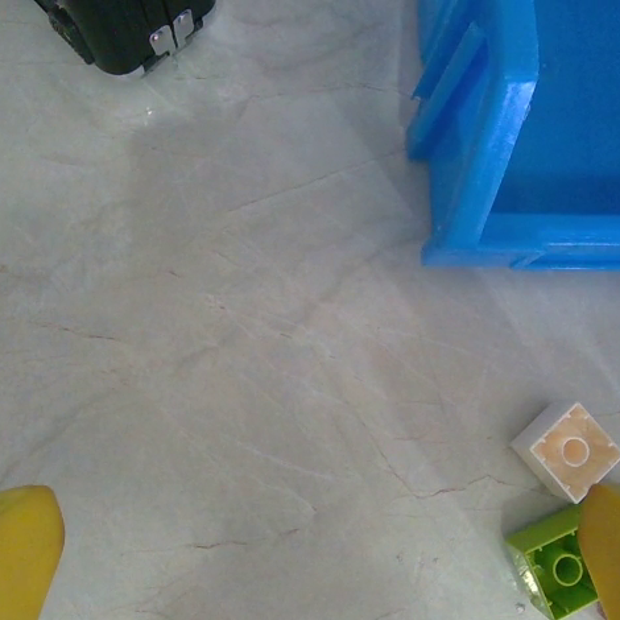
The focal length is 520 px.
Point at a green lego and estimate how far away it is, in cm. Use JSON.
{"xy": [544, 548], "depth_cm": 22.6}
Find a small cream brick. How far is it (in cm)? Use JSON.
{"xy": [565, 445], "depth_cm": 22.7}
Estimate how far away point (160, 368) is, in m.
0.235
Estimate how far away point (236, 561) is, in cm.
22.8
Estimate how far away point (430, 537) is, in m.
0.236
